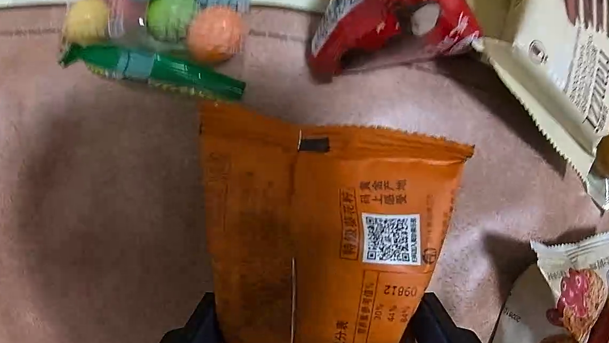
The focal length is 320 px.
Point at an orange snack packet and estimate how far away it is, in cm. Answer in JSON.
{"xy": [316, 242], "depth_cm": 8.3}
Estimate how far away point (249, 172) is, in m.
0.079
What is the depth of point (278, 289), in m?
0.087
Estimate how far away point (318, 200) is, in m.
0.080
